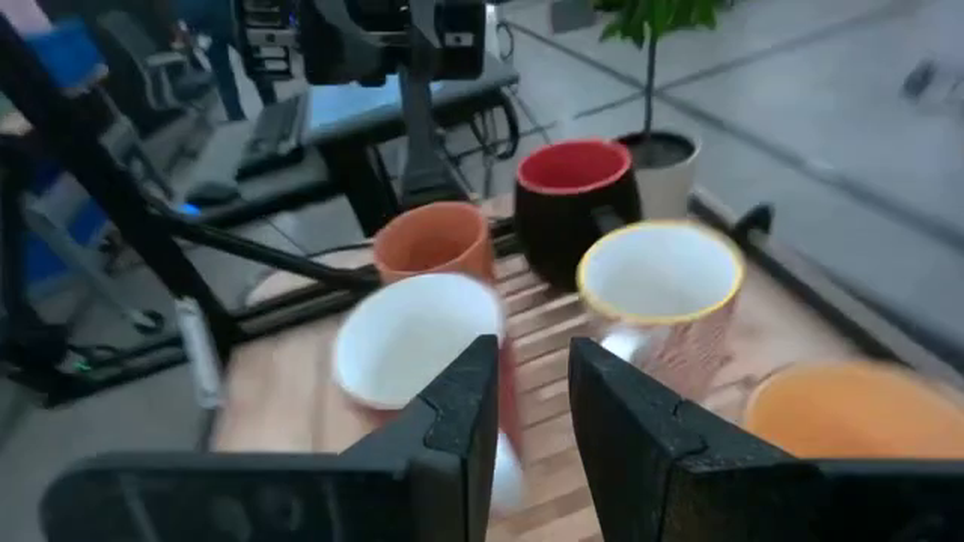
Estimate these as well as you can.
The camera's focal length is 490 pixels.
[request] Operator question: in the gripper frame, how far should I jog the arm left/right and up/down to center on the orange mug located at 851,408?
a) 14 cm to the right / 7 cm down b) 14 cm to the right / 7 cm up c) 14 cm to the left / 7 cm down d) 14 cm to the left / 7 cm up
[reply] a) 14 cm to the right / 7 cm down
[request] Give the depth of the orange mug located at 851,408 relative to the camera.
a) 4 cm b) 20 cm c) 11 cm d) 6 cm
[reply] b) 20 cm
